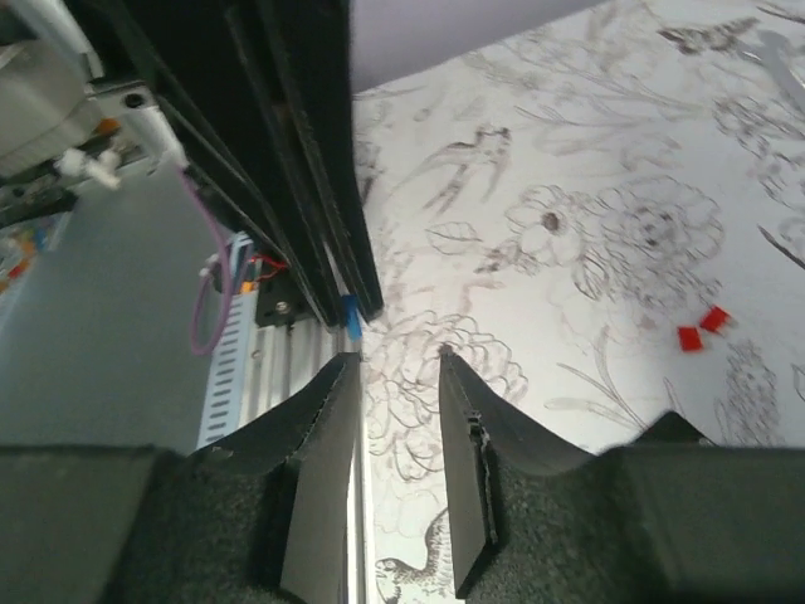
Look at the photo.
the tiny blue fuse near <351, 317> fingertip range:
0.021 metres
